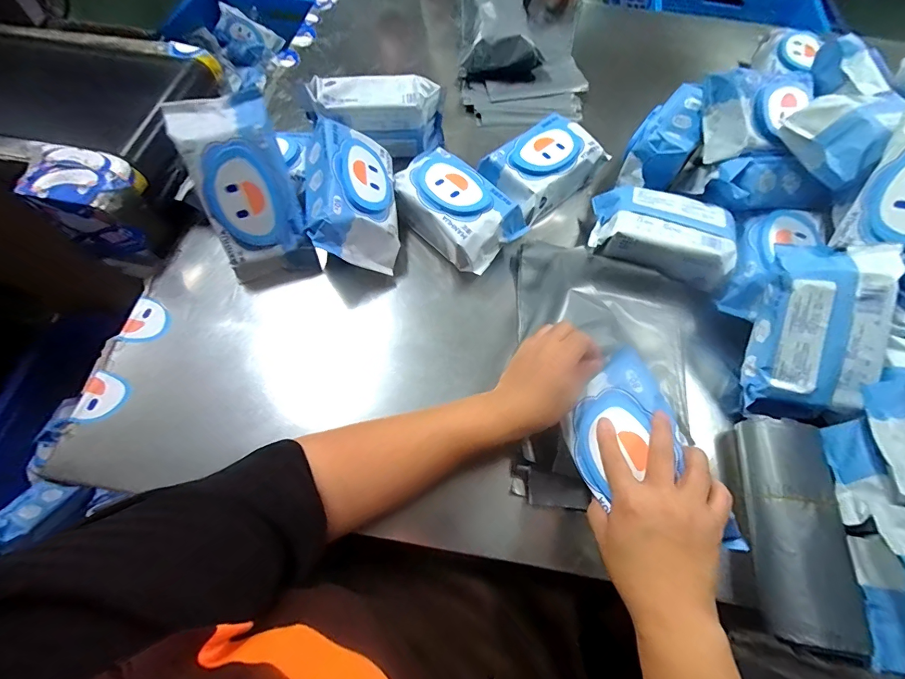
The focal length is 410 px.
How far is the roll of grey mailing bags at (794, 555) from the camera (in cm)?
42.2
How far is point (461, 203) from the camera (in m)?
0.532
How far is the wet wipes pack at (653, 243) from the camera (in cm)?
55.1
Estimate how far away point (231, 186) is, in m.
0.468
